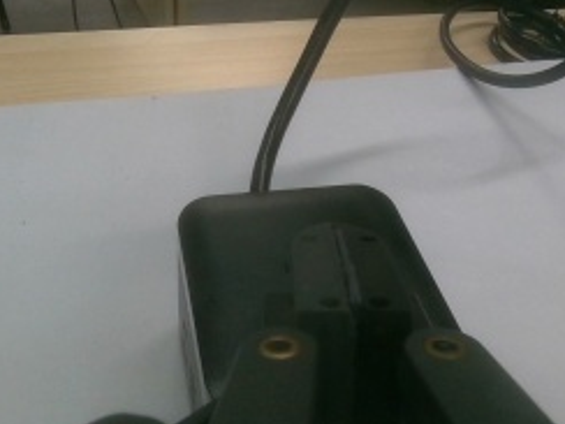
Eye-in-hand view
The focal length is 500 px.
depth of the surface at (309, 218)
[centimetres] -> 13.1cm
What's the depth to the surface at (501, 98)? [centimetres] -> 29.4cm
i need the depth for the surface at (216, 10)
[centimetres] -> 148.4cm
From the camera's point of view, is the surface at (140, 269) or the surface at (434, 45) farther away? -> The surface at (434, 45)
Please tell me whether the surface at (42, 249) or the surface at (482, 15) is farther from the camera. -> The surface at (482, 15)
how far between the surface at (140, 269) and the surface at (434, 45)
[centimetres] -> 28.2cm
